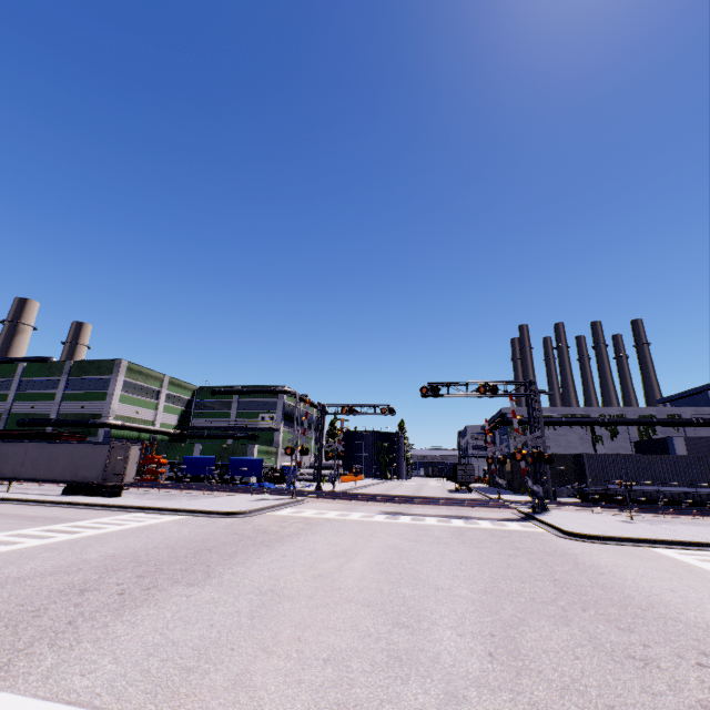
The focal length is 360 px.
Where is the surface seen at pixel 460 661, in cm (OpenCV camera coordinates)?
(151, 436, 505)

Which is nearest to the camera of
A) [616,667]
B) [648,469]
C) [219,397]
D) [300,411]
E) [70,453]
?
[616,667]

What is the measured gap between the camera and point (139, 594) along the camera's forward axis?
7.21m

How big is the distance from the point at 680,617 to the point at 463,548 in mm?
6367

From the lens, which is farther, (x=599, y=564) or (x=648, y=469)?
(x=648, y=469)

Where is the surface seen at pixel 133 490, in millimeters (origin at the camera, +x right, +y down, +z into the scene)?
(-18976, 11652, 30438)

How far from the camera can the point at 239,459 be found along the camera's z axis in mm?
38781

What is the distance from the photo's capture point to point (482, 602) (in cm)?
736

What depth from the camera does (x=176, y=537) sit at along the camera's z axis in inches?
502

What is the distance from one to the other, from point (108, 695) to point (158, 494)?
94.7 ft

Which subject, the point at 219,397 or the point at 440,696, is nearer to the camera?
the point at 440,696

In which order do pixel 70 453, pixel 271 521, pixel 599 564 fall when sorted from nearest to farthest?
pixel 599 564 → pixel 271 521 → pixel 70 453

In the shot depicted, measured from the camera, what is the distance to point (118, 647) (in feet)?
16.8

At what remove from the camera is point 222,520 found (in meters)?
16.8

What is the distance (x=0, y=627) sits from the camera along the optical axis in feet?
18.4

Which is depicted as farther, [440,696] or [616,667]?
[616,667]

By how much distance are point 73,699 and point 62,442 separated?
28.5 meters

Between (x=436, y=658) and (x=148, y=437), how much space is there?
181ft

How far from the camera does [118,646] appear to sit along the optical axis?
16.9 ft

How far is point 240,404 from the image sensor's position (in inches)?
2322

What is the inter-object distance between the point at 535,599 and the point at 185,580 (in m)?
7.77

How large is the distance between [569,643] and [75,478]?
30.0 metres

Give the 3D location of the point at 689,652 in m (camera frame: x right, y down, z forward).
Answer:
(5.22, 4.65, 5.54)
